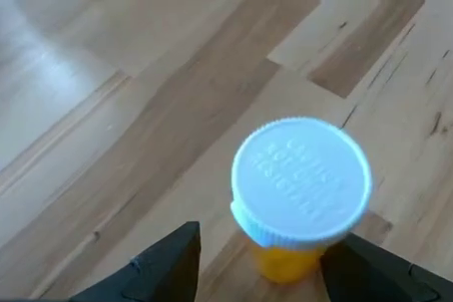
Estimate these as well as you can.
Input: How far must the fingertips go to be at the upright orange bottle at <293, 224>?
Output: Roughly 0.053 meters.
